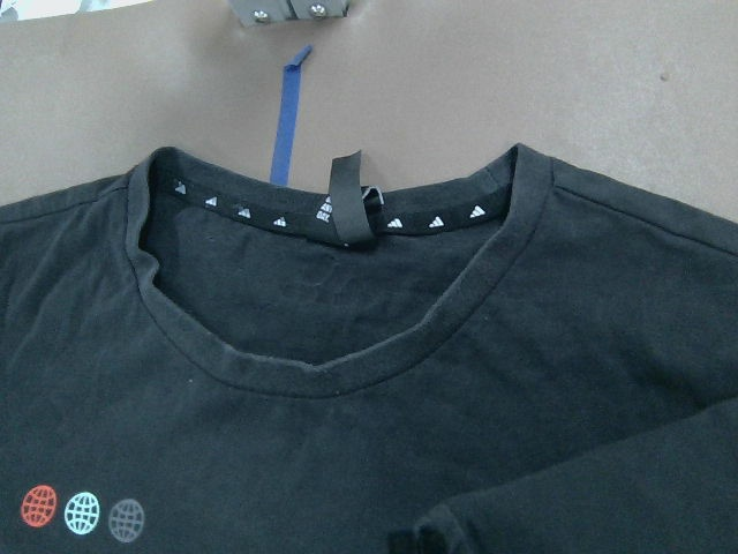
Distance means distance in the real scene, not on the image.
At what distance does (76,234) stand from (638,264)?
27.5cm

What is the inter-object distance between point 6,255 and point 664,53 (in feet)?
1.16

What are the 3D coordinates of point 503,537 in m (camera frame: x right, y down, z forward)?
(0.044, 0.088, 0.178)

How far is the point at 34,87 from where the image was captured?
0.33 m

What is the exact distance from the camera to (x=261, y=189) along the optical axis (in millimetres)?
270

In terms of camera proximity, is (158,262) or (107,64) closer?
(158,262)

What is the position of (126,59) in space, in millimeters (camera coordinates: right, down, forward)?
(-148, -130, 322)

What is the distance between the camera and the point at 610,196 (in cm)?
23.1

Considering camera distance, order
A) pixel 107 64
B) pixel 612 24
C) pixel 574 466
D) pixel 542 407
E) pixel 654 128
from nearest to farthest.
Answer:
pixel 574 466
pixel 542 407
pixel 654 128
pixel 612 24
pixel 107 64

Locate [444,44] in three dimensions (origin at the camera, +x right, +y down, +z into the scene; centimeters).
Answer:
(3.9, -12.1, 28.0)

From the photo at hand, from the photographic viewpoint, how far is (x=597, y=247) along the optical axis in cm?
22.7

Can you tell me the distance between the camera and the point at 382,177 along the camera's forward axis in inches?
10.41

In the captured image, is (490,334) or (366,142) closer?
(490,334)

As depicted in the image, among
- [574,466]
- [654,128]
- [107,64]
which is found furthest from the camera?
[107,64]

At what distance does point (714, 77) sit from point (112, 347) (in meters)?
0.31

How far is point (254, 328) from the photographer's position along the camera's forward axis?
0.819 feet

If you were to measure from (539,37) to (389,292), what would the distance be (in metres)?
0.15

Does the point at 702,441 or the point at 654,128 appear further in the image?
the point at 654,128

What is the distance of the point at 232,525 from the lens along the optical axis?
22.5 cm

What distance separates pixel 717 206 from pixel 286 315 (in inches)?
7.70

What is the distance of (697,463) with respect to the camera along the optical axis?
0.635 feet

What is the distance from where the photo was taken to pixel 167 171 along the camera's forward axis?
282 millimetres

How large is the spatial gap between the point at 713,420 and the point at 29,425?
0.30 metres
